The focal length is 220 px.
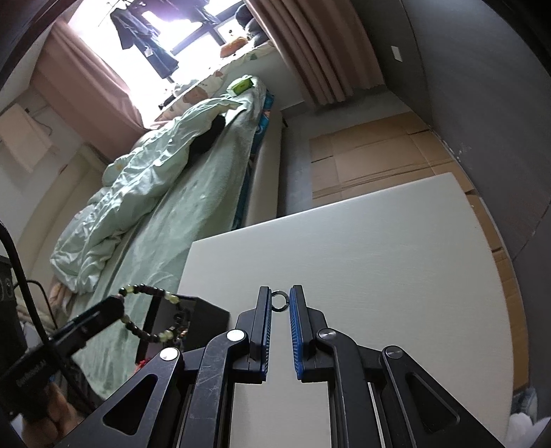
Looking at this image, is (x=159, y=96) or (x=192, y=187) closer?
(x=192, y=187)

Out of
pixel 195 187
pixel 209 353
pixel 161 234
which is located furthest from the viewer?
pixel 195 187

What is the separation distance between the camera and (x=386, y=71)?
102.9cm

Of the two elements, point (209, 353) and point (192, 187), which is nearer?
point (209, 353)

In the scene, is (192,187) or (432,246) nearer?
(432,246)

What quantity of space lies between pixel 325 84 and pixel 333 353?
59.76 inches

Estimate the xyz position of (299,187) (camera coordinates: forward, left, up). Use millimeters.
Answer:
(1032, -116, 175)

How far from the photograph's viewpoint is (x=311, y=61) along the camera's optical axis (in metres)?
1.073

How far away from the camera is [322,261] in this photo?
23.6 centimetres

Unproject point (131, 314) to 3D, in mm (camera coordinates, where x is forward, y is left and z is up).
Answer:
(368, 317, -190)

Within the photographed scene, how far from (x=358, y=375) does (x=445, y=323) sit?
147mm

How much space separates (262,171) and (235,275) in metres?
0.605

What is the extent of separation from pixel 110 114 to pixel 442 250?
2.240 metres

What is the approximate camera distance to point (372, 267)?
7.93 inches

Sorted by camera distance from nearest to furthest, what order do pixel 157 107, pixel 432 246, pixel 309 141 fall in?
pixel 432 246
pixel 309 141
pixel 157 107

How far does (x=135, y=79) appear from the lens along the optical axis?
59.22 inches

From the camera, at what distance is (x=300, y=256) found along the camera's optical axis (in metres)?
0.255

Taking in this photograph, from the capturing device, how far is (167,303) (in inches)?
10.89

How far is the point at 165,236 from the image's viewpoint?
0.476 meters

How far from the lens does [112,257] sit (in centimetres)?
66.7

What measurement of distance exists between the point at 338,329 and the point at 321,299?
38mm

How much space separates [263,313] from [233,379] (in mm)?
36

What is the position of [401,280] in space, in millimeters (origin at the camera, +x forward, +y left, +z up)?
(177, -120, -52)
